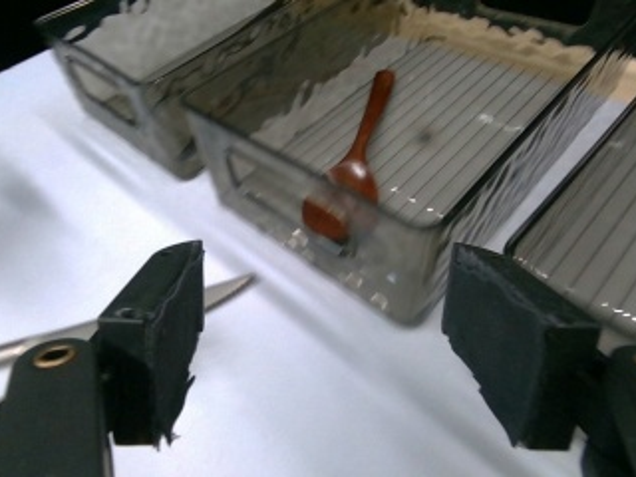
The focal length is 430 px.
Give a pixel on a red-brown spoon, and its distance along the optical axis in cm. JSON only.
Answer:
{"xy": [358, 161], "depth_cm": 26.6}

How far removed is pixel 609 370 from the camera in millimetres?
65

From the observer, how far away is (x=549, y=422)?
72 millimetres

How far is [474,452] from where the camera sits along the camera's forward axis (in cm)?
17.7

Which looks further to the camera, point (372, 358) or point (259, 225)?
point (259, 225)

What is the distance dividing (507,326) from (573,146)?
10.03 inches

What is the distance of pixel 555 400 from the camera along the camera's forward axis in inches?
2.78

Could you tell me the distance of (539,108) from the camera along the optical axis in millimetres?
312

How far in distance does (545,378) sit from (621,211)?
0.735 ft

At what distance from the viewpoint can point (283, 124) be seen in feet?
0.965

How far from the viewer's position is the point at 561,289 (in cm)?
22.2

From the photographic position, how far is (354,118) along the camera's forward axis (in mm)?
322

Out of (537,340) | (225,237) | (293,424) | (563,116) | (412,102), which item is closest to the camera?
(537,340)

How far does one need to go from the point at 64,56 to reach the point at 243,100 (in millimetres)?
152

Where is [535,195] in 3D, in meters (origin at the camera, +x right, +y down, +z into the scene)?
(0.126, -0.025, 0.263)

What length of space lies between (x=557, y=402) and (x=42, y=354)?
80 mm

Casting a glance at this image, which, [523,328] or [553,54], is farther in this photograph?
[553,54]

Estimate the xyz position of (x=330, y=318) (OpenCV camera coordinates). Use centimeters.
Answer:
(0.6, 4.0, 21.9)
